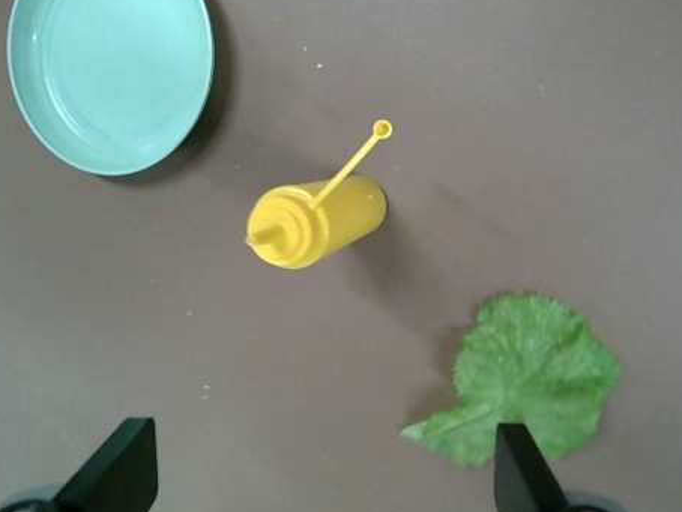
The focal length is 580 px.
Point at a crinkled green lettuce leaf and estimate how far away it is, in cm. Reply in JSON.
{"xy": [535, 368], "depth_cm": 43.1}
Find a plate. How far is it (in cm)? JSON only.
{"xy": [111, 35], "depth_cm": 49.4}
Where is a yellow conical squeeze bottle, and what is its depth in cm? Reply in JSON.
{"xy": [301, 222], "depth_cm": 31.4}
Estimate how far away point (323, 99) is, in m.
0.456
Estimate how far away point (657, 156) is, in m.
0.398
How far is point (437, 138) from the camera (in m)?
0.437
